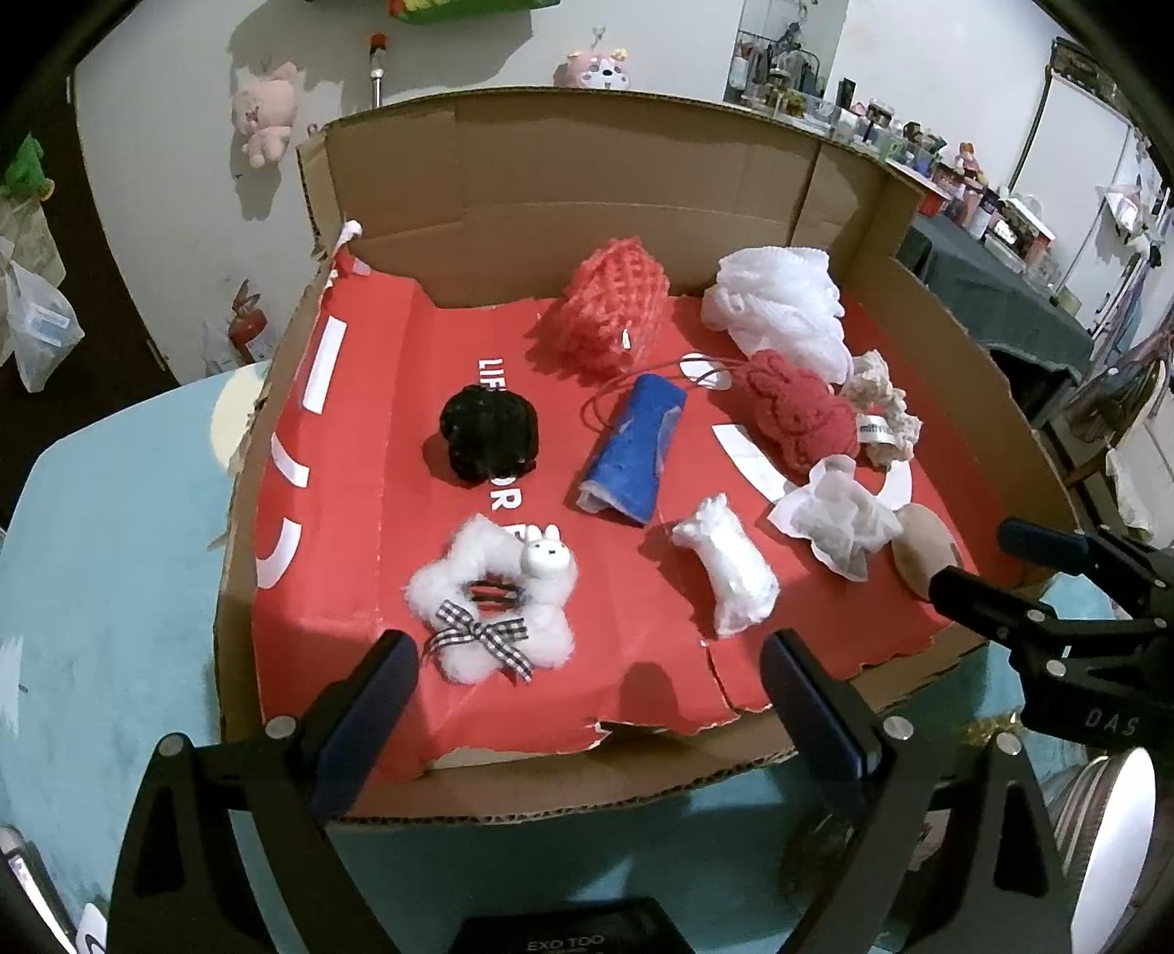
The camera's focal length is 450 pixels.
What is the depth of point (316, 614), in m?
0.126
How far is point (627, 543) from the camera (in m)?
0.176
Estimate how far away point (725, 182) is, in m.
0.203
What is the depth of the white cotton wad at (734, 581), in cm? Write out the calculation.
True size ≈ 4.7 cm
Edge pixels: (698, 505), (755, 624)
Size in pixels = √((755 - 698)² + (624 - 505)²) = 132 px
Depth = focal length · true size / size in pixels = 450 · 4.7 / 132 = 16.0 cm
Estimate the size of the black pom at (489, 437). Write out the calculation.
True size ≈ 3.9 cm
Edge pixels: (483, 384), (495, 479)
Size in pixels = √((495 - 483)² + (479 - 384)²) = 96 px
